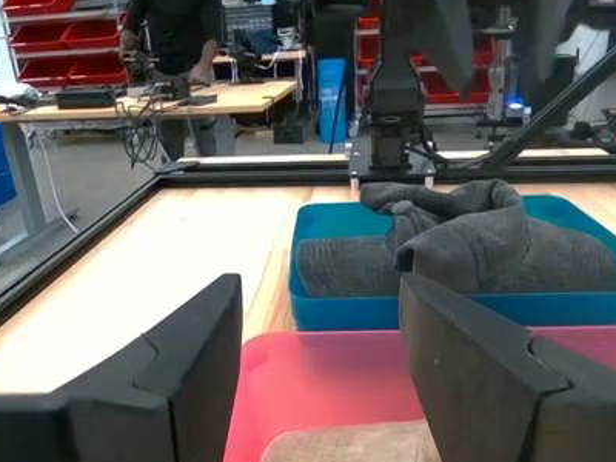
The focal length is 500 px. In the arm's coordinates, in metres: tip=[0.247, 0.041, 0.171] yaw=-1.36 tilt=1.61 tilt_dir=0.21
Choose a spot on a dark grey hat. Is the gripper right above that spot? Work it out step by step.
Dark grey hat: at (476, 239)
Spot straight below the gripper: below the image
Error right in the image ~ 0.121 m
Error up in the image ~ 0.220 m
Image right, in the arm's axes = (cos(yaw), sin(yaw)) = (cos(-1.36), sin(-1.36)) = (0.209, -0.978)
Image up, in the arm's axes = (-sin(yaw), cos(yaw)) = (0.978, 0.209)
Move = error right * image right + error up * image up = 0.121 * (0.209, -0.978) + 0.220 * (0.978, 0.209) = (0.240, -0.072) m
Target = tip + move = (0.247, 0.041) + (0.240, -0.072) = (0.487, -0.031) m
Distance to move = sqrt(0.240**2 + (-0.072)**2) = 0.251 m
Lined up (within 0.02 m)? 0.251 >= 0.02, so no
